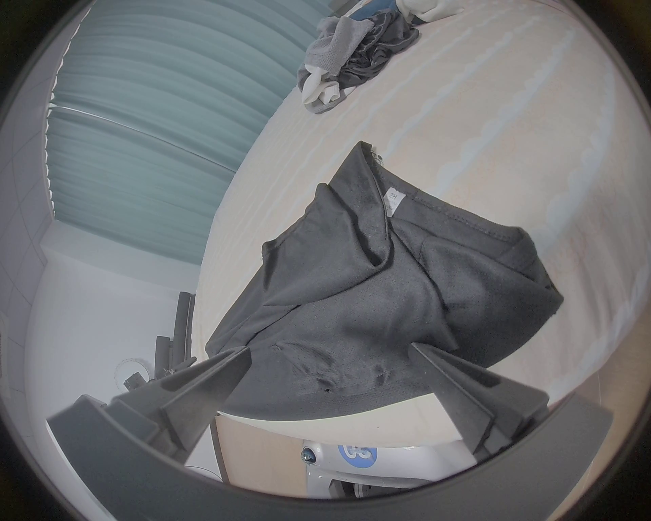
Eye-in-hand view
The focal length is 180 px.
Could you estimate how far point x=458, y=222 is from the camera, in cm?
approximately 9.5 cm
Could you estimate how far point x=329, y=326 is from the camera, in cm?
approximately 14.1 cm
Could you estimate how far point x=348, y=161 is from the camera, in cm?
approximately 17.0 cm
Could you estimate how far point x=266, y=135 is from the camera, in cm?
approximately 76.1 cm
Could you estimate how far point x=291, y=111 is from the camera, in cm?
approximately 53.5 cm
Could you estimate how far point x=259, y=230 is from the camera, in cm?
approximately 34.8 cm
